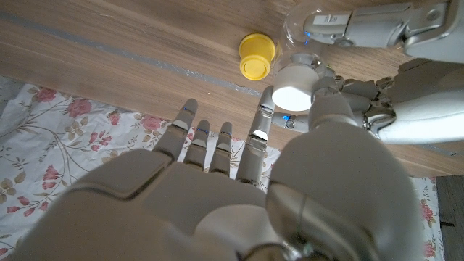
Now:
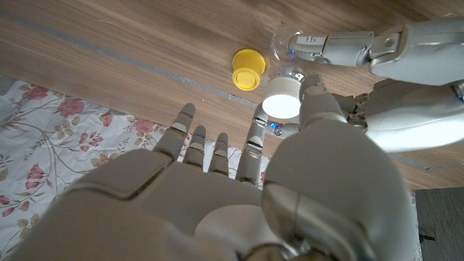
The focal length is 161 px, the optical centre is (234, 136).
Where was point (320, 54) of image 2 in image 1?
[343, 36]
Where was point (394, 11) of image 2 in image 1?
out of view
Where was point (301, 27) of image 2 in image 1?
[320, 3]
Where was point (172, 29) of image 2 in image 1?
[172, 17]
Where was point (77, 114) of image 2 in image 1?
[86, 114]
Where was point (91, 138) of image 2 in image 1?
[101, 138]
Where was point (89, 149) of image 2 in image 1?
[99, 148]
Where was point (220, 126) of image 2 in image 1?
[226, 119]
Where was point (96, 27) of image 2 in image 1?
[93, 21]
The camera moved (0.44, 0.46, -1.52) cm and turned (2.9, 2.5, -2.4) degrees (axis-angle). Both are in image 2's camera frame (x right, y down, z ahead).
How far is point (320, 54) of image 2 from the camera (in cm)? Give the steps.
In image 1: (343, 36)
Lens distortion: small, but non-square pixels can throw off triangulation
Estimated depth: about 16.2 cm
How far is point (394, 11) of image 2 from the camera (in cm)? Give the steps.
In image 1: out of view, so can't triangulate
Estimated depth: about 17.9 cm
